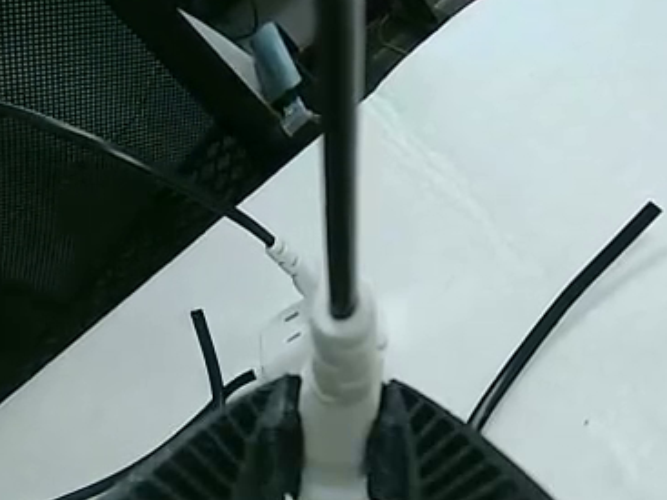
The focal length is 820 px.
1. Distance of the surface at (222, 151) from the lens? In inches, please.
31.6 inches
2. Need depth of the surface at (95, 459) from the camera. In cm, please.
39.5 centimetres
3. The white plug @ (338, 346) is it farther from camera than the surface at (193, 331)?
no
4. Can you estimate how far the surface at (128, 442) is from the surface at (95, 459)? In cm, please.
2.1 centimetres
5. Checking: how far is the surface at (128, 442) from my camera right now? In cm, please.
38.8 centimetres
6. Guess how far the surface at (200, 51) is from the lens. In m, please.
0.717 metres
